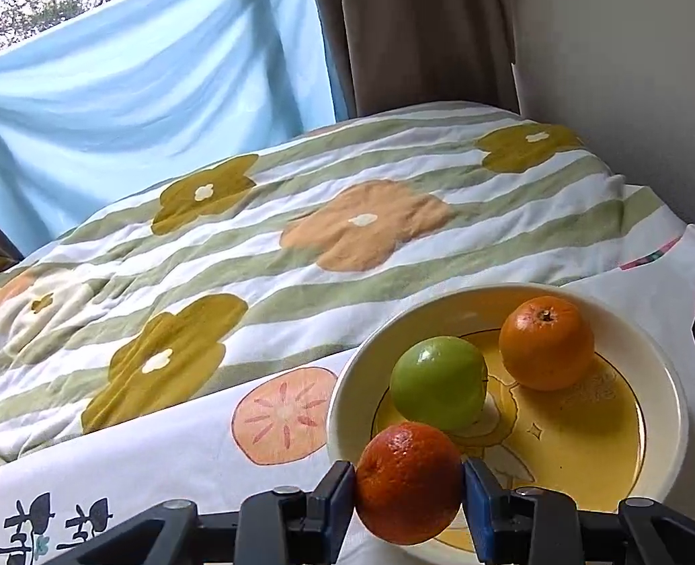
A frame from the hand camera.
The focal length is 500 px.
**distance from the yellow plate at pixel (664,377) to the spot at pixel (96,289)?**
1.023 m

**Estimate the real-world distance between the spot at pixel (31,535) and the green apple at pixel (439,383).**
0.327 m

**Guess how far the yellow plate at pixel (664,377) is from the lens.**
0.239 m

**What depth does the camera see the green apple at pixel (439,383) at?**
0.260 m

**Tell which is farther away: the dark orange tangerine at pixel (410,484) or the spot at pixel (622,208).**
The spot at pixel (622,208)

